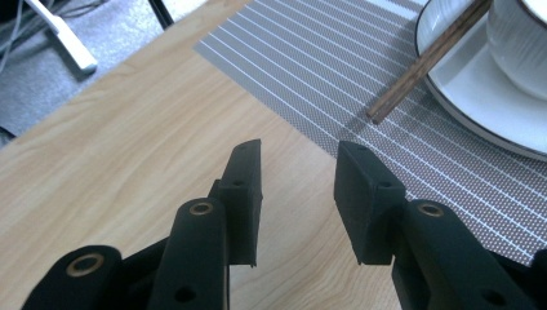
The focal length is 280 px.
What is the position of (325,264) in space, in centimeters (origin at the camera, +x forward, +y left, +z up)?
(17.2, -3.3, -6.7)

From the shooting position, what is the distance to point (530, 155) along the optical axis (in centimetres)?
15.6

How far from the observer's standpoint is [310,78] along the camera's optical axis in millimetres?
238

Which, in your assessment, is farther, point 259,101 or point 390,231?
point 259,101

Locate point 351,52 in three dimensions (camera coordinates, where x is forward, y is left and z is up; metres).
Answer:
(0.244, -0.069, 0.089)

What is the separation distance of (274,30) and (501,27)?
0.178 metres

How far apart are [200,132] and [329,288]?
0.495 ft

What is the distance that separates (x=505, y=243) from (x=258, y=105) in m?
0.188

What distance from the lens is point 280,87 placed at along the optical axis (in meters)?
0.239

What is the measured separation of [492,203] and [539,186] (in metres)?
0.031

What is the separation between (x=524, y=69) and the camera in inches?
6.26

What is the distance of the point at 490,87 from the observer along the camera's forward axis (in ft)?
0.646

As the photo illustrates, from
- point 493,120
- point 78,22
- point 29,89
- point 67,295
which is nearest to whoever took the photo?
point 67,295

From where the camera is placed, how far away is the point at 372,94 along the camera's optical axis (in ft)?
0.721

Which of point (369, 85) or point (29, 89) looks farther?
point (29, 89)

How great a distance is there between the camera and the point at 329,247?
0.176m

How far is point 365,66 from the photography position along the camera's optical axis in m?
0.234

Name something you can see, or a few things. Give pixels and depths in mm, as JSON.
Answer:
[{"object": "grey striped placemat", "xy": [308, 71], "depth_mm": 241}]
